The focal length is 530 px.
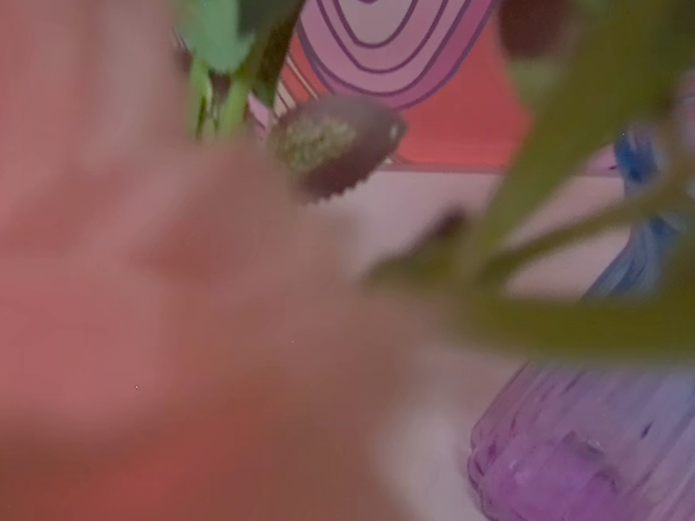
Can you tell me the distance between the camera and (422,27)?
0.53m

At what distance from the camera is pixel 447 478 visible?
35.3 centimetres

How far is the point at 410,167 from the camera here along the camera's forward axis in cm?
59.5

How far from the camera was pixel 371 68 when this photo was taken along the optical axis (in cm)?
55.6

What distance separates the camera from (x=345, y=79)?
56.3cm

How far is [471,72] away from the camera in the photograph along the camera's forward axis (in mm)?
554

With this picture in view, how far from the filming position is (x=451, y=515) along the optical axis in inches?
13.22

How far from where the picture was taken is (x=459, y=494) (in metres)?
0.35
